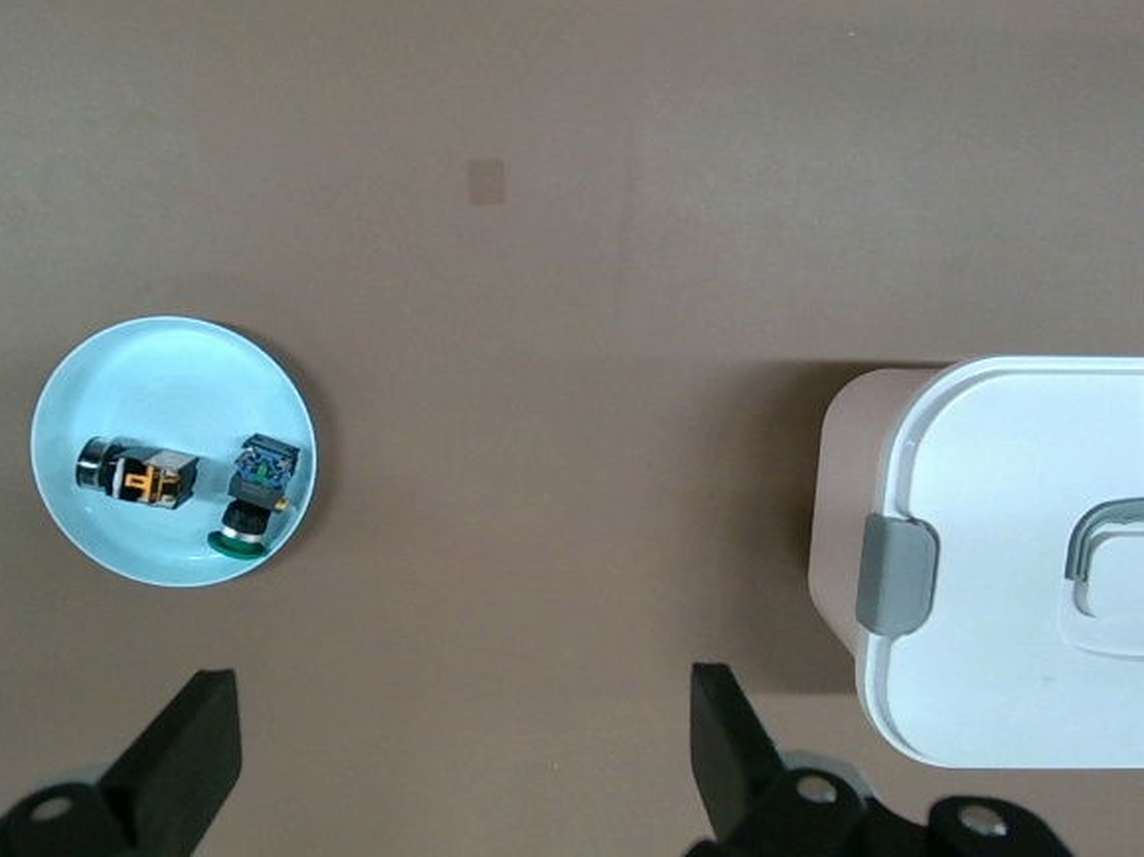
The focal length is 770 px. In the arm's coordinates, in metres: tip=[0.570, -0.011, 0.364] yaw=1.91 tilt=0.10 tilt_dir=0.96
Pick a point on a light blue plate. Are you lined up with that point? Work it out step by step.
Light blue plate: at (180, 384)
Where the gripper would land: (472, 392)
Gap right in the picture ≈ -0.197 m
Gap up in the picture ≈ 0.013 m
Picture right, in the arm's axes = (cos(yaw), sin(yaw)) = (cos(1.91), sin(1.91)) = (-0.333, 0.943)
Picture up, in the arm's axes = (-sin(yaw), cos(yaw)) = (-0.943, -0.333)
Move = gap right × picture right + gap up × picture up = -0.197 × (-0.333, 0.943) + 0.013 × (-0.943, -0.333) = (0.053, -0.190) m
New position = tip + move = (0.570, -0.011) + (0.053, -0.190) = (0.623, -0.201) m
Length of the move = √(0.053² + (-0.190)²) = 0.197 m
Lined up (within 0.02 m)? 0.197 ≥ 0.02, so no
